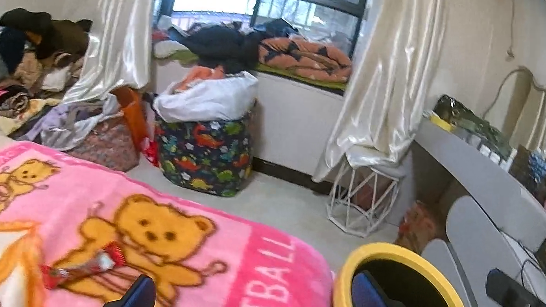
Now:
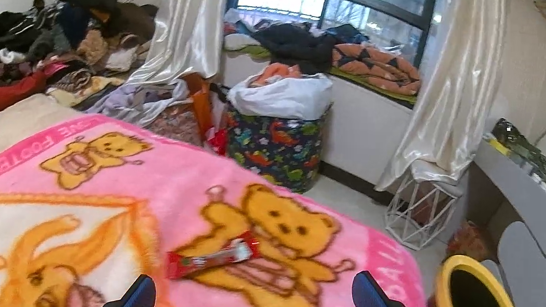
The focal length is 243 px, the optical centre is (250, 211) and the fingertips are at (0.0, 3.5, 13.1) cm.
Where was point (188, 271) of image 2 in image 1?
[58, 281]
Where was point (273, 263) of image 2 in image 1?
[134, 270]
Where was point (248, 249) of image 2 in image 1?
[109, 259]
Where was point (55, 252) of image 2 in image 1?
out of view
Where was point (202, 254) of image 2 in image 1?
[71, 266]
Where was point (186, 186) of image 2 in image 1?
[72, 206]
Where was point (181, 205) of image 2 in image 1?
[65, 223]
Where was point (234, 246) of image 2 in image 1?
[98, 257]
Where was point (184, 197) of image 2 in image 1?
[68, 216]
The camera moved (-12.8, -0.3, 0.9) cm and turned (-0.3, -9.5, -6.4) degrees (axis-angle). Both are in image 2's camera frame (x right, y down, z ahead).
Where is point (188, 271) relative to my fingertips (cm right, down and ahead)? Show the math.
Same point in image 1: (58, 281)
Lens distortion: too large to triangulate
Depth by eye ≈ 22.8 cm
Right of the camera ≈ -6.1 cm
Down from the camera ≈ 5.9 cm
Offset = (right, down, depth) − fingertips = (-6.1, 5.9, 22.8) − (0.0, 3.5, 13.1) = (-6.1, 2.4, 9.7) cm
Between the fingers? no
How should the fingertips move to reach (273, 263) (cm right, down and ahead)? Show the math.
Same point in image 1: (134, 270)
Lens distortion: too large to triangulate
Depth by eye ≈ 27.7 cm
Right of the camera ≈ 2.6 cm
Down from the camera ≈ 6.1 cm
Offset = (right, down, depth) − fingertips = (2.6, 6.1, 27.7) − (0.0, 3.5, 13.1) = (2.6, 2.6, 14.6) cm
Between the fingers? no
